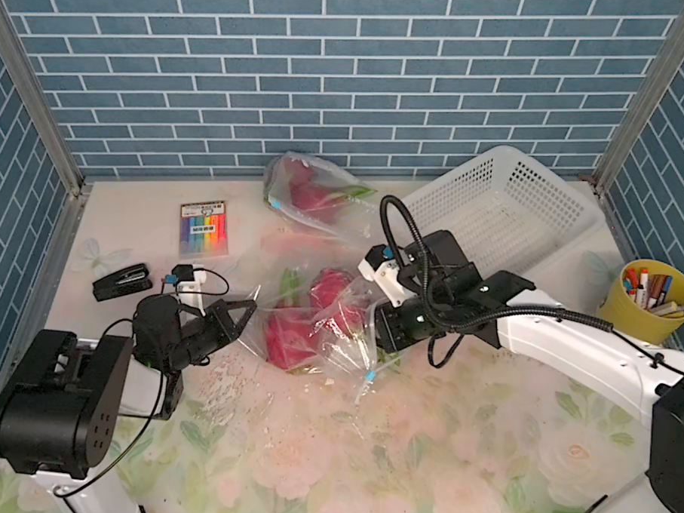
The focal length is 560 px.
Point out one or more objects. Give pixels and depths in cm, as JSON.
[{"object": "black stapler", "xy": [133, 279], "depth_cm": 104.1}]
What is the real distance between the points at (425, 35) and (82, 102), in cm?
68.1
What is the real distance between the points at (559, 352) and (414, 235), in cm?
21.0
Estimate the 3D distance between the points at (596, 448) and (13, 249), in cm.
106.2
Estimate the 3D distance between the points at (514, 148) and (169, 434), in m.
0.861
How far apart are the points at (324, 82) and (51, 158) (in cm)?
60.8
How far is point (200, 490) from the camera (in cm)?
82.5
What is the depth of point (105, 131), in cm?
116.9
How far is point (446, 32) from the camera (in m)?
0.996
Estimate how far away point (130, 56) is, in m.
1.031
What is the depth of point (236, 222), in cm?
115.9
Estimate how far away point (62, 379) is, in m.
0.558
